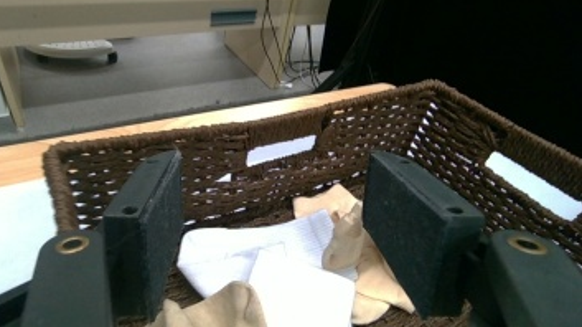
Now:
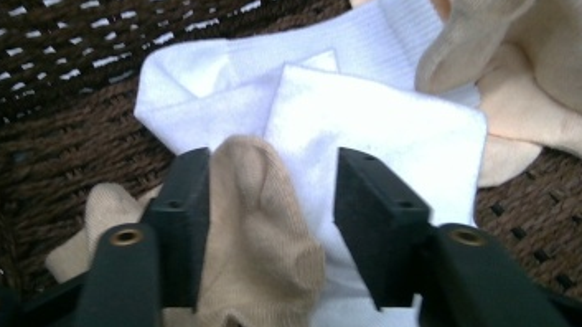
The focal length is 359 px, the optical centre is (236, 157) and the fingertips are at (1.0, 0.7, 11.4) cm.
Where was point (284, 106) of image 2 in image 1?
[257, 270]
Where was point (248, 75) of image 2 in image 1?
[237, 250]
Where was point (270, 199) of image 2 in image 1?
[250, 312]
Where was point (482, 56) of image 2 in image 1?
[354, 253]
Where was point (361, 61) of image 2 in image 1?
[298, 249]
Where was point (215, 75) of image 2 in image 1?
[220, 248]
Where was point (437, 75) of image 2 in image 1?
[332, 261]
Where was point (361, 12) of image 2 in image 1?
[299, 221]
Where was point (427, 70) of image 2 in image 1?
[326, 258]
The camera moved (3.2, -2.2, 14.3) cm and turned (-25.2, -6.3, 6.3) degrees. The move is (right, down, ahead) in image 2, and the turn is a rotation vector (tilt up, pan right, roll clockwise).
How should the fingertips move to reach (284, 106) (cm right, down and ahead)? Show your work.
Same point in image 1: (257, 270)
Lens distortion: small, but the point shifts too little to triangulate reliably
Depth by eye ≈ 12.9 cm
Right of the camera = (x − centre x) × depth ÷ focal length = (284 − 236) × 12.9 ÷ 359 = 1.7 cm
Down from the camera = (y − centre y) × depth ÷ focal length = (106 − 157) × 12.9 ÷ 359 = -1.8 cm
Offset = (right, down, depth) − fingertips = (1.7, -1.8, 12.9) − (1.0, 0.7, 11.4) = (0.7, -2.5, 1.5) cm
Is that point where the fingertips would close? no
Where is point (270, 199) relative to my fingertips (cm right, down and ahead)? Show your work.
Same point in image 1: (250, 312)
Lens distortion: small
With the camera's turn undone = (250, 312) rotated by (25.2, 6.3, -6.3) degrees = (295, 142)
Parallax in y = 142 − 199 = -57 px
Pixels from centre = 142 − 157 = -15 px
Depth = (focal length × move down − pixels from centre × move ahead) ÷ parallax = (359 × (-2.2) − (-15) × 14.3) ÷ (-57) = (-789.8 − (-214.5)) ÷ (-57) = -575.3 ÷ (-57) = 10.1 cm
Right of the camera = (x − centre x) × depth ÷ focal length = (270 − 236) × 10.1 ÷ 359 = 1.0 cm
Down from the camera = (y − centre y) × depth ÷ focal length = (199 − 157) × 10.1 ÷ 359 = 1.2 cm
Offset = (right, down, depth) − fingertips = (1.0, 1.2, 10.1) − (1.0, 0.7, 11.4) = (0.0, 0.5, -1.3) cm
Is that point where the fingertips would close? yes
